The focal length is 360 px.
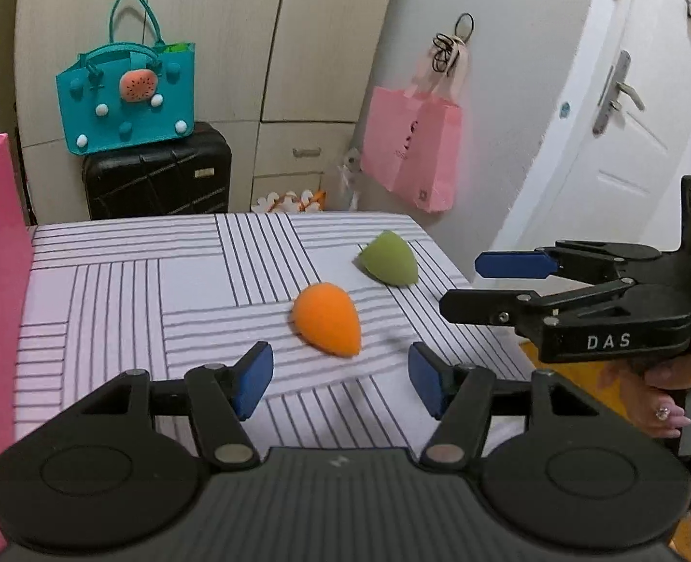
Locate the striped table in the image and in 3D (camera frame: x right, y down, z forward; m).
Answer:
(139, 286), at (-0.148, 0.005, 0.230)

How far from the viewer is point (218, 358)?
0.208 meters

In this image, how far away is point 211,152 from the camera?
71.4cm

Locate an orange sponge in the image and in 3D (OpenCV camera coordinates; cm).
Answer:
[328,318], at (-1.1, 2.3, 22.0)

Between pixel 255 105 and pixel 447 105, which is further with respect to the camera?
pixel 255 105

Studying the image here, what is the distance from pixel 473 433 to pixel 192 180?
2.586 ft

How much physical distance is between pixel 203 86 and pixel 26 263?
767mm

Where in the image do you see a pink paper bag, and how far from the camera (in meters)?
(413, 151), 0.810 meters

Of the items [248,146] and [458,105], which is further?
[248,146]

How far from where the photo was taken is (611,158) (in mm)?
703

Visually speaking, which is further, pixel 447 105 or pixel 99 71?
pixel 447 105

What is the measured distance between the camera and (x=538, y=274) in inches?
8.26

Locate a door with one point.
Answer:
[622, 125]

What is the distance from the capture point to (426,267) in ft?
1.098

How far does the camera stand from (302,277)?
0.284 metres

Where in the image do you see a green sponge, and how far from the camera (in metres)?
[388, 265], 0.287 metres

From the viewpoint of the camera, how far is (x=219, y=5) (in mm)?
640

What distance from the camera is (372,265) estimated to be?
0.292m

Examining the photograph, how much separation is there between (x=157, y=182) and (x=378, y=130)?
0.569m

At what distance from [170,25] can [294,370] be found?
0.851 m

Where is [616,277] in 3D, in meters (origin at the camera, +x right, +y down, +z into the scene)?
(0.155, 0.000, 0.163)

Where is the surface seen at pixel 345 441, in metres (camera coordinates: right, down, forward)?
(0.000, 0.090, 0.189)
